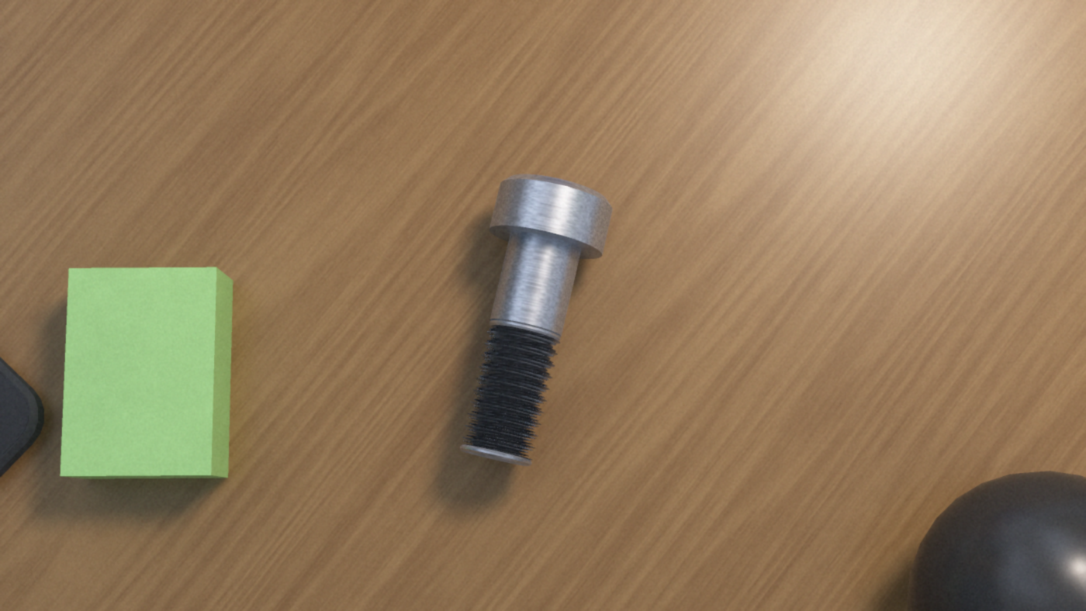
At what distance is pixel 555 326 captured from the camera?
382 millimetres

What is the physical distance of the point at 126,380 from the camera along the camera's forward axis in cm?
38.1

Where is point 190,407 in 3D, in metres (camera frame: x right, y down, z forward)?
(-0.091, 0.026, 0.380)

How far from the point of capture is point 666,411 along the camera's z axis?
0.400m

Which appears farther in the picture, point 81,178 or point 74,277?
point 81,178

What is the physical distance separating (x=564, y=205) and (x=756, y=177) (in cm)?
6.4

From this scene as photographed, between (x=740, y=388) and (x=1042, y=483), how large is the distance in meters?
0.085

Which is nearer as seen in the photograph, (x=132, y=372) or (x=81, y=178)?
(x=132, y=372)

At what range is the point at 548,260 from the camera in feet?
1.251

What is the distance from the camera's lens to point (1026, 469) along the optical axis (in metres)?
0.398

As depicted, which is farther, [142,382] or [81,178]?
[81,178]

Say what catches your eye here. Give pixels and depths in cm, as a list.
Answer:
- block [147,373]: 38.1 cm

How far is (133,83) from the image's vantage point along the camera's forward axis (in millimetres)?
414

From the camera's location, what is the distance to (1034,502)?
0.344 metres

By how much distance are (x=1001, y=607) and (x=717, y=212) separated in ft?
0.436

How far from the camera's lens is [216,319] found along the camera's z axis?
1.263ft

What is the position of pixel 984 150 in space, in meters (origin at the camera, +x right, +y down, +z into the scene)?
(0.124, -0.043, 0.411)

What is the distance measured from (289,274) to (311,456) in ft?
0.166
